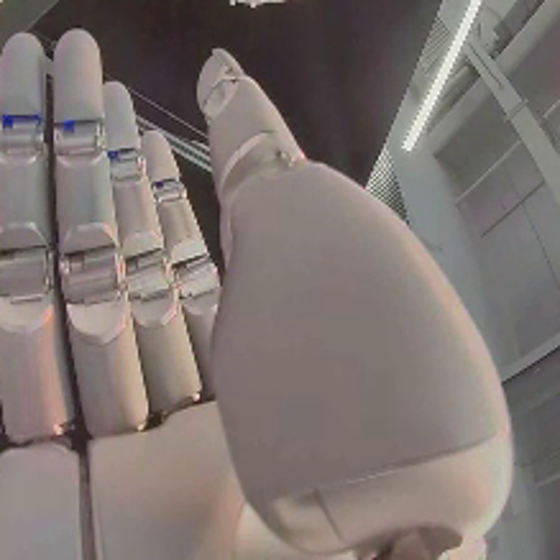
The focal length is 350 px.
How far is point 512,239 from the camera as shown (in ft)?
8.10

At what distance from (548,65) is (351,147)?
2216 millimetres

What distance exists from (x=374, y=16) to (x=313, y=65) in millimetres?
295

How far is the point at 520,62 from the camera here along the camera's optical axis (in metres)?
2.33

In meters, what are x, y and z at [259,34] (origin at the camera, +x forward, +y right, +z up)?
(1.047, -0.067, 0.668)

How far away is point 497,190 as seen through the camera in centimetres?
257.5

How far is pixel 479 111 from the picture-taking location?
265.4 centimetres

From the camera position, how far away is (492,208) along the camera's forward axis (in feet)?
8.56

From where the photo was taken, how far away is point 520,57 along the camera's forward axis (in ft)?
7.64

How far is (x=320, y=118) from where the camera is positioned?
4.198 ft

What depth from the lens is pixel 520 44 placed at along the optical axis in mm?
2332

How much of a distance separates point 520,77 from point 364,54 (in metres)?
2.17

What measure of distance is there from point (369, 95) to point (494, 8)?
92.71 inches

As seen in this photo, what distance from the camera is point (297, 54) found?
3.679 ft

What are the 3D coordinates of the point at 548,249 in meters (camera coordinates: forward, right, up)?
(2.190, 2.043, 0.089)

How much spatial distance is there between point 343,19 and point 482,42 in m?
2.31

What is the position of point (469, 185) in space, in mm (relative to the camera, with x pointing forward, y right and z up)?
(2739, 1677, 606)
